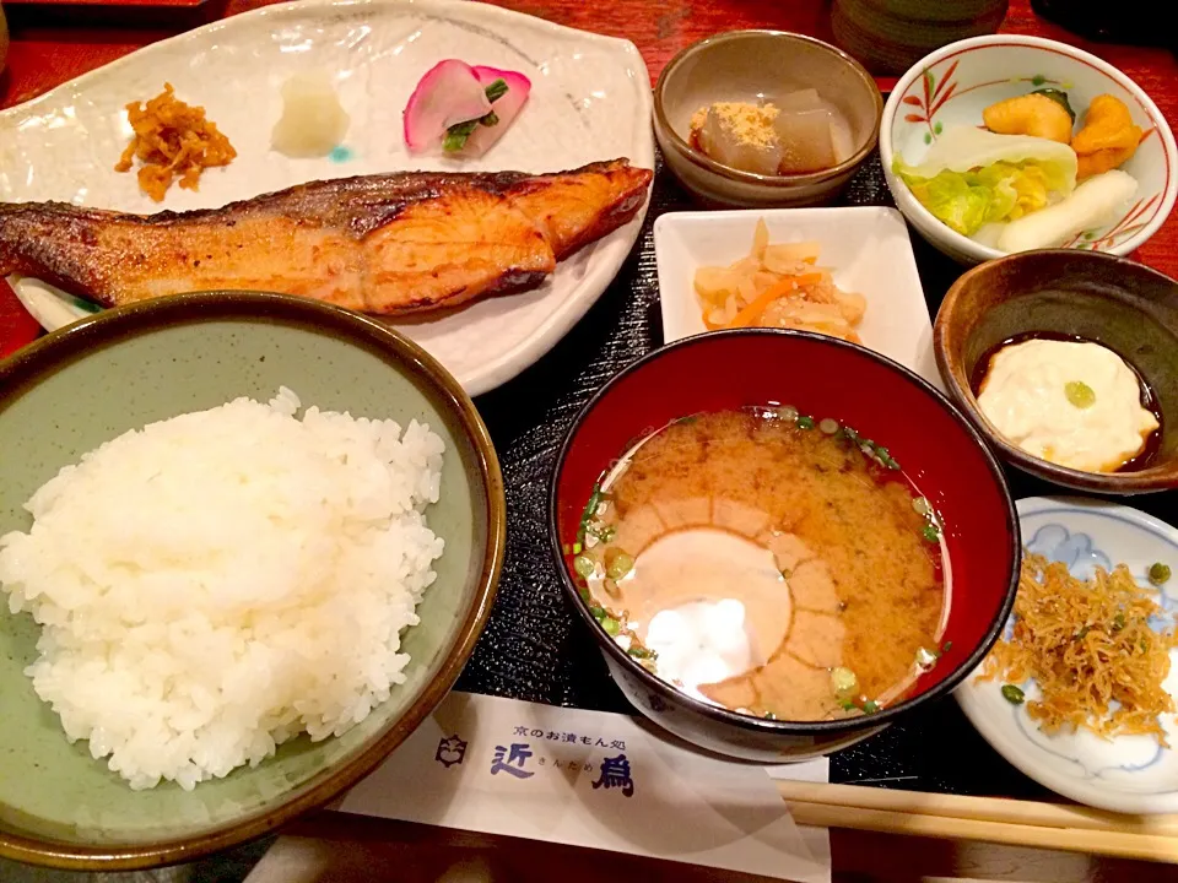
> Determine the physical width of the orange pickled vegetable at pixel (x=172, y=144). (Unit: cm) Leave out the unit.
3.6
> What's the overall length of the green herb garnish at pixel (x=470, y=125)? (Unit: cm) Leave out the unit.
3.1
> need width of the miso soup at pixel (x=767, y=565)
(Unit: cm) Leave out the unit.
9.0
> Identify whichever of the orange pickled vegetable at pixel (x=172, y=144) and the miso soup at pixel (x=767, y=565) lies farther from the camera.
orange pickled vegetable
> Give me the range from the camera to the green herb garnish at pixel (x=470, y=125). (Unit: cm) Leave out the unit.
37.7
